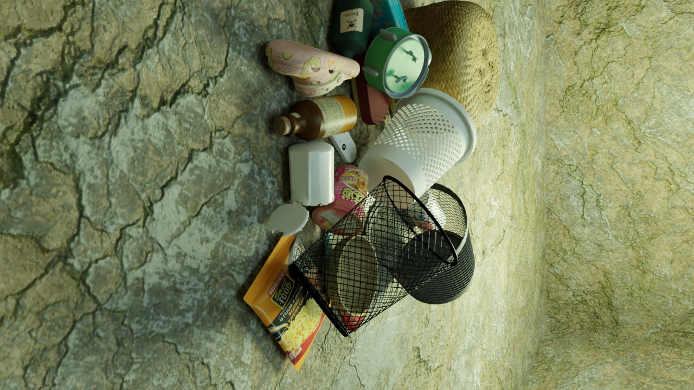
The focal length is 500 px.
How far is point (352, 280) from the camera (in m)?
0.926
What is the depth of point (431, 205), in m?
1.230
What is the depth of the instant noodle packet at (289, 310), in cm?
86.1
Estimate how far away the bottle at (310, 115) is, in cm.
83.3
